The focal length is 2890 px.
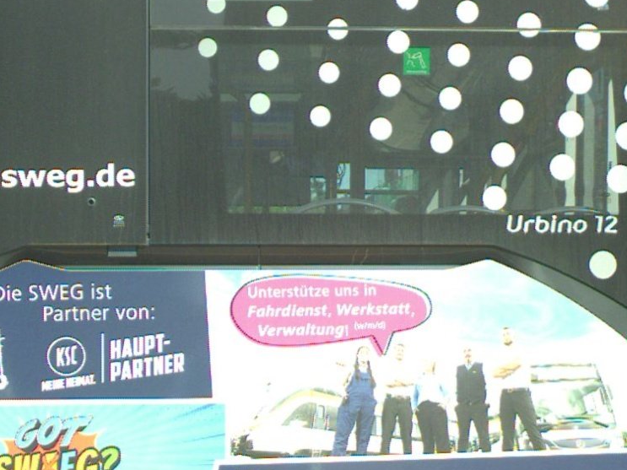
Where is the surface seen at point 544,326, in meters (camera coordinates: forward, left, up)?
(9.05, -0.72, -0.28)

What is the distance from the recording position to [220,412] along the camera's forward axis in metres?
9.03

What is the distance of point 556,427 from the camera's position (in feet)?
29.8

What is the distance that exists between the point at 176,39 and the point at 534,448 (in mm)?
1700

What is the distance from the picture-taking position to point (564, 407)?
9.08m

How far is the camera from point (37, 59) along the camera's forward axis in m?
9.12

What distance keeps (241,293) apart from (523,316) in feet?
2.91

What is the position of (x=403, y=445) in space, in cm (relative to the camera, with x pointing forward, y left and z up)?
(905, -28, -65)

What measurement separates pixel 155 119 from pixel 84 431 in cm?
99

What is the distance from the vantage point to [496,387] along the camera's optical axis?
910 cm

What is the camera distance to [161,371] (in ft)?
29.7

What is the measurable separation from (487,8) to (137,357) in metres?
1.54

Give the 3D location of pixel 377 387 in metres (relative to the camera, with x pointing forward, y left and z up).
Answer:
(9.04, -0.20, -0.47)

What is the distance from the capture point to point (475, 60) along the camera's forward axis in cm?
909

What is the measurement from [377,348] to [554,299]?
0.59 m

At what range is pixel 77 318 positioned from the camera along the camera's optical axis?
9061 millimetres

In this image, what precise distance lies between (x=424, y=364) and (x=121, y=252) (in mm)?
1006

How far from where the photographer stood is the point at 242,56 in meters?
9.05
